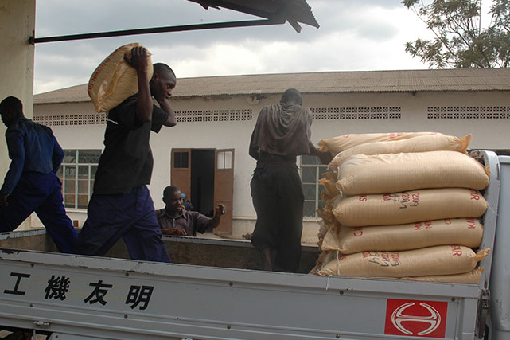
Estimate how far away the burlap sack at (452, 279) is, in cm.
223.4
